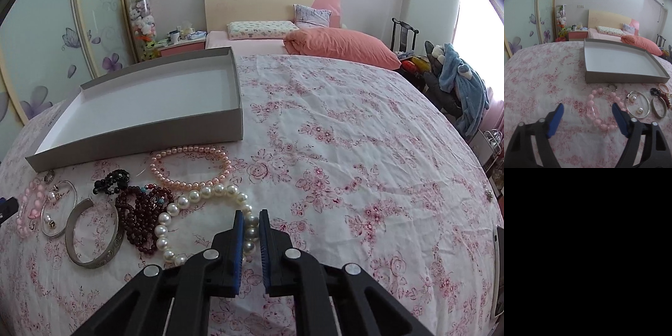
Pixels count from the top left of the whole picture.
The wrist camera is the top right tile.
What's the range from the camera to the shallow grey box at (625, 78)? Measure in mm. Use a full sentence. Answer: The shallow grey box at (625, 78) appears at a camera distance of 169 millimetres.
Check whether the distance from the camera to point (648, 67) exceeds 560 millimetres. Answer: No.
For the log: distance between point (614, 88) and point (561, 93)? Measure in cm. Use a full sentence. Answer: Measured point to point, point (614, 88) and point (561, 93) are 11.8 centimetres apart.
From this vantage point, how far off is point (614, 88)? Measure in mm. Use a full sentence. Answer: From the viewpoint of this photo, point (614, 88) is 175 millimetres away.
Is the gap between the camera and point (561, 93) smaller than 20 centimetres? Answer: Yes.
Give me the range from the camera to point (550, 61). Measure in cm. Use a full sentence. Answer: From where the picture was taken, point (550, 61) is about 22.7 centimetres away.
